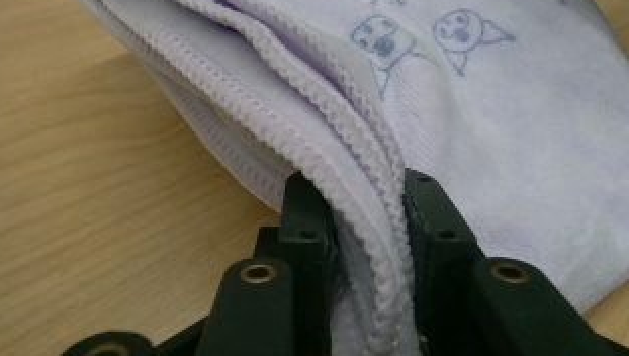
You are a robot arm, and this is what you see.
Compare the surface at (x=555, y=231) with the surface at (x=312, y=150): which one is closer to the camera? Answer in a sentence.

Between the surface at (x=555, y=231) and the surface at (x=312, y=150), the one that comes first in depth is the surface at (x=312, y=150).

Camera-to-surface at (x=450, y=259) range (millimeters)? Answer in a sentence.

The surface at (x=450, y=259) appears at a camera distance of 77 millimeters.

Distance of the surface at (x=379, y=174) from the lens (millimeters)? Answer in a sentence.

In camera coordinates, the surface at (x=379, y=174) has a depth of 92 millimeters.

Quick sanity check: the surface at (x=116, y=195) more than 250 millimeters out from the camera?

No.

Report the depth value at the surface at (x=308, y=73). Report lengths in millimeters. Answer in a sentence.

The image puts the surface at (x=308, y=73) at a depth of 97 millimeters.

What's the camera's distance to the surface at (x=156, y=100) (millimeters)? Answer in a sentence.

The estimated depth of the surface at (x=156, y=100) from the camera is 183 millimeters.

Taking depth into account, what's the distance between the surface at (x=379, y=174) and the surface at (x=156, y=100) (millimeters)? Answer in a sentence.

distance from the surface at (x=379, y=174) to the surface at (x=156, y=100) is roughly 125 millimeters

